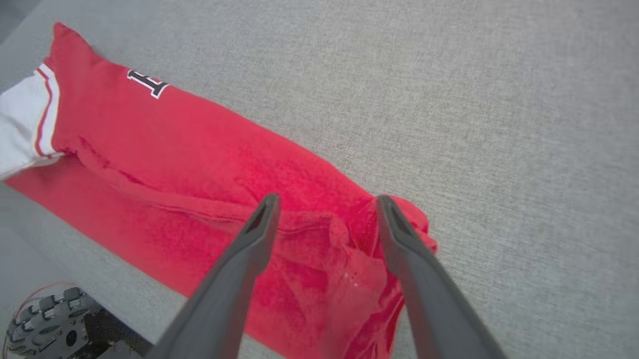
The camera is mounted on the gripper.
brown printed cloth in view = N
lens-to-point (113, 54) distance (mm) = 261
point (145, 312) ↔ the crumpled red cloth @ (200, 159) distance (mm) = 124
